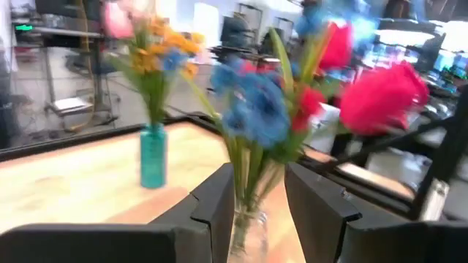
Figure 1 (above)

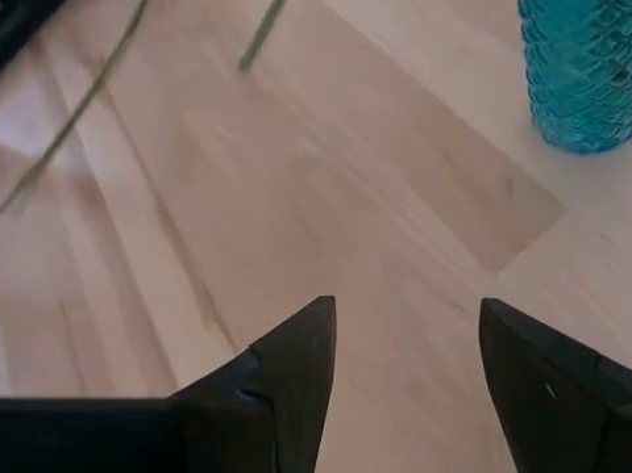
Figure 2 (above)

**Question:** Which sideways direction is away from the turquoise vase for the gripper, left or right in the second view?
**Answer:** Left

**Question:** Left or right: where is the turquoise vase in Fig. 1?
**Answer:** Left

